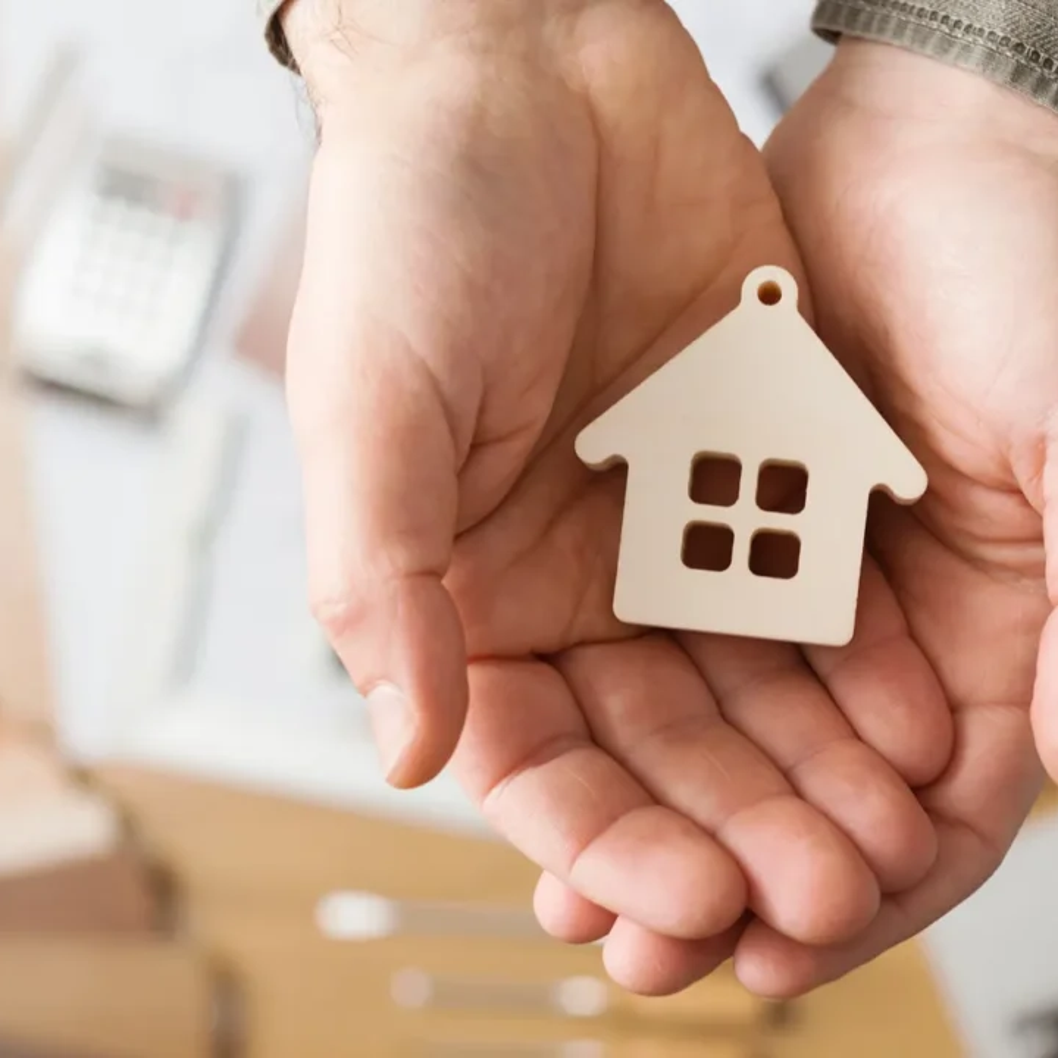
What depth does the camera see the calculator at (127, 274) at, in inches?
50.8 in
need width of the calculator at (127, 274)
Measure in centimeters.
10.7 cm
